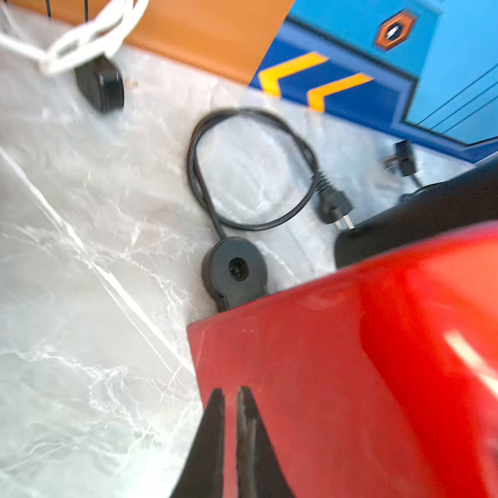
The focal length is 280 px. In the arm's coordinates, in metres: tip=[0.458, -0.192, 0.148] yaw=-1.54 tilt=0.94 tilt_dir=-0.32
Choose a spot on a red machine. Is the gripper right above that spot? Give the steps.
Red machine: pixel (417, 367)
Where the gripper would land: (155, 383)
Gap right in the picture ≈ 0.050 m
Gap up in the picture ≈ 0.009 m
Picture right, in the arm's axes = (cos(yaw), sin(yaw)) = (cos(-1.54), sin(-1.54)) = (0.031, -1.000)
Picture up, in the arm's axes = (-sin(yaw), cos(yaw)) = (1.000, 0.031)
Move = gap right × picture right + gap up × picture up = 0.050 × (0.031, -1.000) + 0.009 × (1.000, 0.031) = (0.011, -0.050) m
Goal = tip + move = (0.458, -0.192) + (0.011, -0.050) = (0.469, -0.242) m
Distance to move = √(0.011² + (-0.050)²) = 0.051 m
Lined up (within 0.02 m)? 0.051 ≥ 0.02, so no
